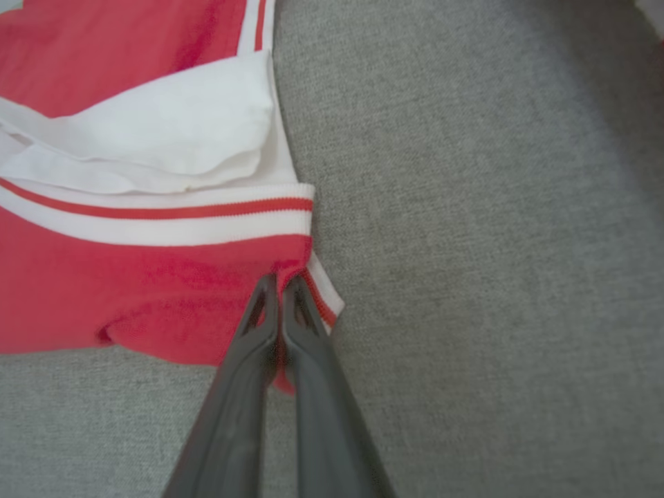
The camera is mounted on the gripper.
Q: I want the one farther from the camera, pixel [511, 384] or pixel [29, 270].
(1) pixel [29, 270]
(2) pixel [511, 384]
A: 1
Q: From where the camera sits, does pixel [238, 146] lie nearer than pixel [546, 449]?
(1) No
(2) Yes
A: 1
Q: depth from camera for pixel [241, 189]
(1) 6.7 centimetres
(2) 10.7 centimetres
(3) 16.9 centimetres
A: 2
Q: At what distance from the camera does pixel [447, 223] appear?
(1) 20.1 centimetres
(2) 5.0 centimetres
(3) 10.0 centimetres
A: 3
